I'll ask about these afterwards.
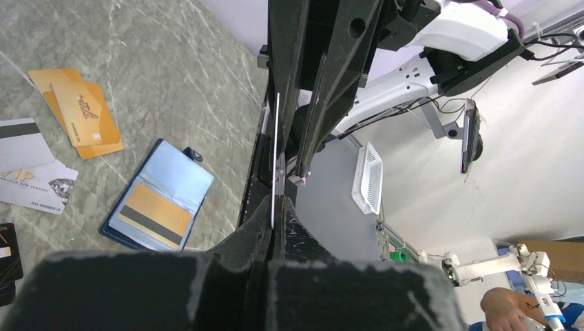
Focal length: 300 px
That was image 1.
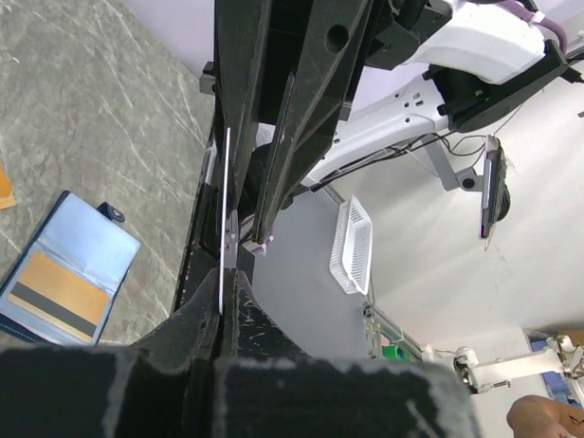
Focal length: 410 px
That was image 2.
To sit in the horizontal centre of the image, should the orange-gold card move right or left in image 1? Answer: right
